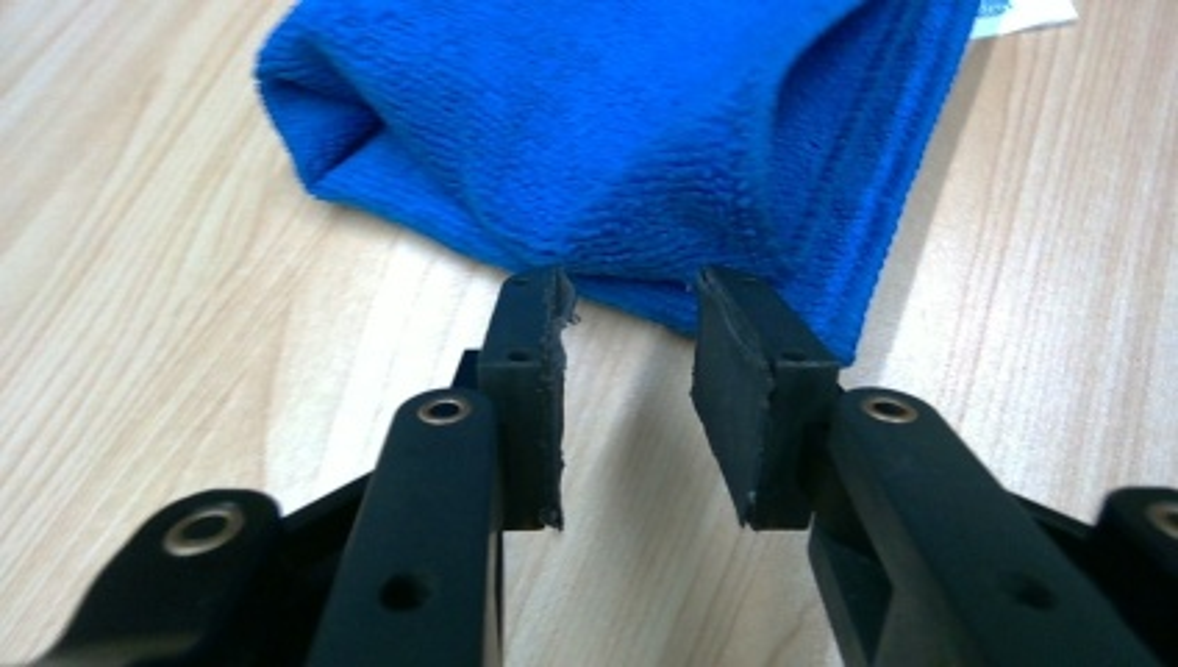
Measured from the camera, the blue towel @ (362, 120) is 154 mm away.
